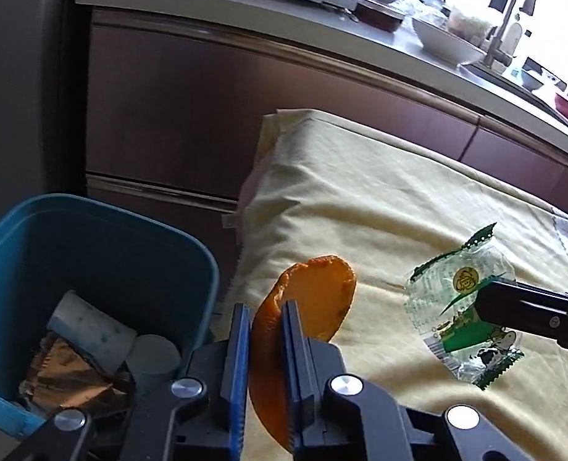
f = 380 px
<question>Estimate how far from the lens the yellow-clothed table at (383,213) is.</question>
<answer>The camera is 30.6 centimetres from the yellow-clothed table at (383,213).</answer>
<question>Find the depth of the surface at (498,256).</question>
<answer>Looks like 16.0 centimetres.</answer>
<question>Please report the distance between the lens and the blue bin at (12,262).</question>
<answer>Somewhere near 26.1 centimetres.</answer>
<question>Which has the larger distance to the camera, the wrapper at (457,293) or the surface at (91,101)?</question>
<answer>The surface at (91,101), it's more distant.</answer>
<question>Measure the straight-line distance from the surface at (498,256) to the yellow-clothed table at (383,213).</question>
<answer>Estimated: 15.0 centimetres.</answer>
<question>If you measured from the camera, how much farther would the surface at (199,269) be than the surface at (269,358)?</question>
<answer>Depth difference is 18.8 centimetres.</answer>
